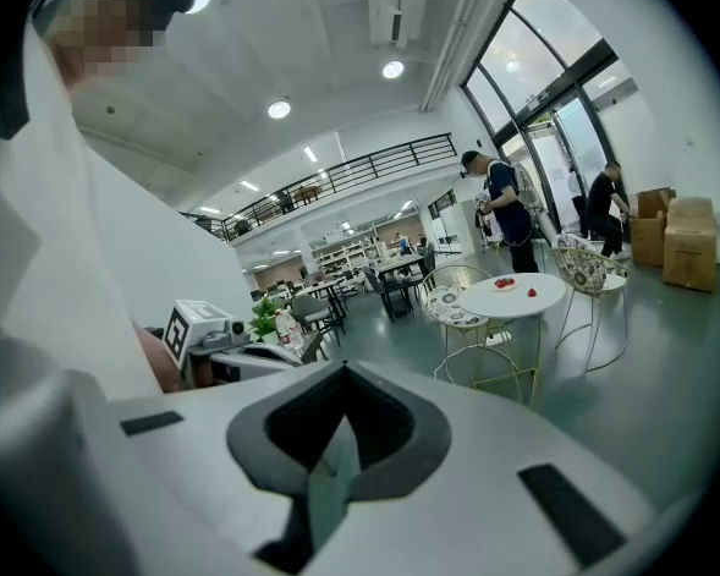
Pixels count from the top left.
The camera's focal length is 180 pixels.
Q1. Could you estimate how far the surface at (326,102) is from the camera in m? Just the number.
A1. 3.30

Q2. Please verify whether the lens is less than 3 m from the surface at (240,193).
A2. No.

Q3. How far does the camera sit from the surface at (192,329) in m? Just the number.
A3. 0.16

Q4. What is the distance between the camera and the surface at (371,254) in m? Just the number.
A4. 4.91

